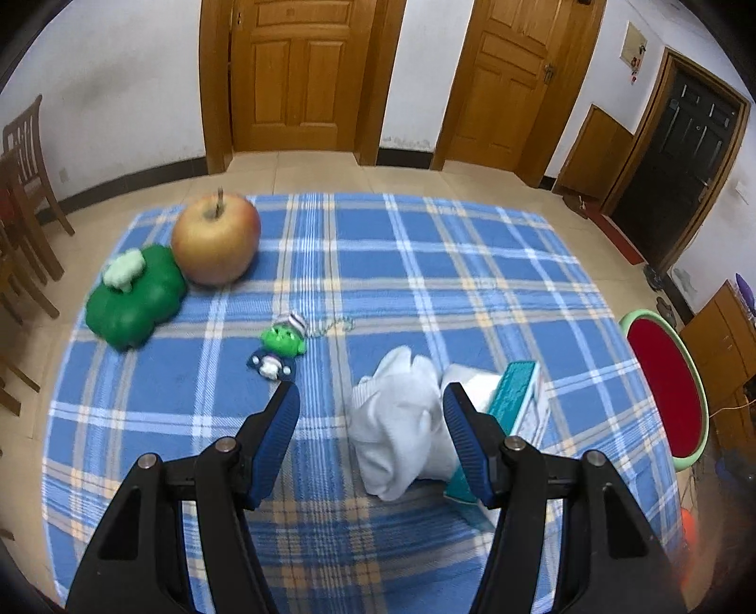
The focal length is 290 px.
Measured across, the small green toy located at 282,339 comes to 2.6 cm.
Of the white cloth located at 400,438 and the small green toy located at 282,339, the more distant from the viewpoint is the small green toy.
